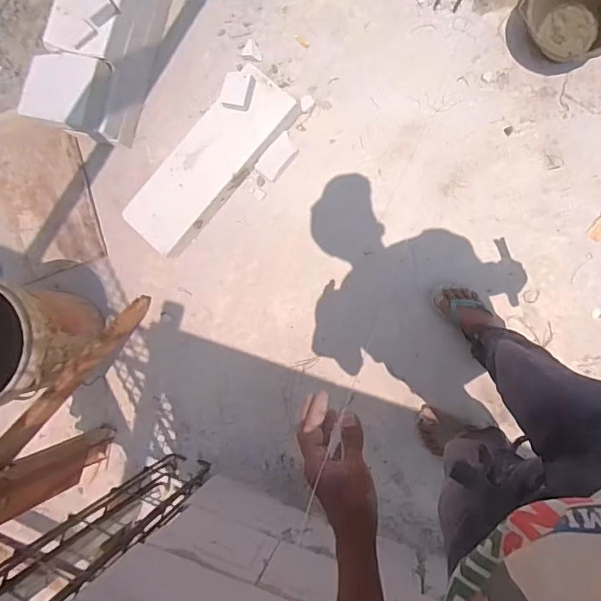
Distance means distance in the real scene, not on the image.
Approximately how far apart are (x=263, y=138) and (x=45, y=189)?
0.700 m

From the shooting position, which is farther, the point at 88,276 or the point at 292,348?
the point at 88,276

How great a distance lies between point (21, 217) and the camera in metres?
1.510

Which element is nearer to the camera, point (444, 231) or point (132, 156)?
point (444, 231)

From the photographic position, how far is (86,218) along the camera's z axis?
148.3cm

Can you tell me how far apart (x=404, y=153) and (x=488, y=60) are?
1.163 ft

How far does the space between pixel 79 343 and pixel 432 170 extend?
1083mm

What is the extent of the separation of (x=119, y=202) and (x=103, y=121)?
237 millimetres

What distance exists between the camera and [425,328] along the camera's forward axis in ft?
4.332

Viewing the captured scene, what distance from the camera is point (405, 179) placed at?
1.336 meters

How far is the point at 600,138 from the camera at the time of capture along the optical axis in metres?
1.243

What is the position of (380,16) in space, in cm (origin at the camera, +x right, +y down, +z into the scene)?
(23.4, -83.1, 135.1)

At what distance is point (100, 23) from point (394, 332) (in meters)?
1.135

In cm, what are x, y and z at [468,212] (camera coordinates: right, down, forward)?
(46.9, -24.7, 130.8)

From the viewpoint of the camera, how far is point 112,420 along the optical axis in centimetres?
151.0

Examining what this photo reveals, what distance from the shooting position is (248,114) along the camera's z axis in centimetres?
134.4

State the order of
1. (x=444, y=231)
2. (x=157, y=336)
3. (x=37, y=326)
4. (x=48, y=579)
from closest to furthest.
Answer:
1. (x=48, y=579)
2. (x=37, y=326)
3. (x=444, y=231)
4. (x=157, y=336)

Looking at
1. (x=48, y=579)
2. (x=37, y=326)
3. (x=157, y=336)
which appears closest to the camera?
(x=48, y=579)

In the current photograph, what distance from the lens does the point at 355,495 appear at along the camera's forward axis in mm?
540

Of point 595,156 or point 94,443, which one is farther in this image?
point 94,443

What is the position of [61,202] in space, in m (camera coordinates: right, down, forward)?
(-0.714, -0.298, 1.500)

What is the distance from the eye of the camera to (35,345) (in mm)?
1176

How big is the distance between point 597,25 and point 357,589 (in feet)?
4.592
